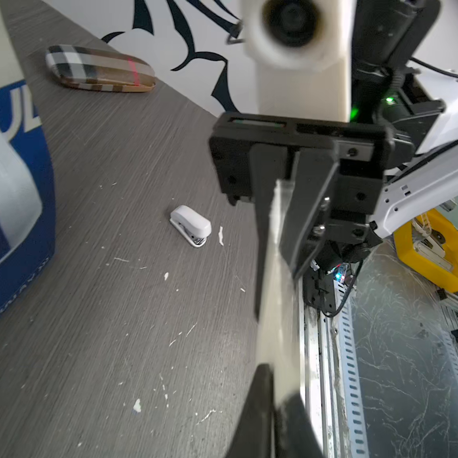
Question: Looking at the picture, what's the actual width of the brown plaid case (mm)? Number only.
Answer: 63

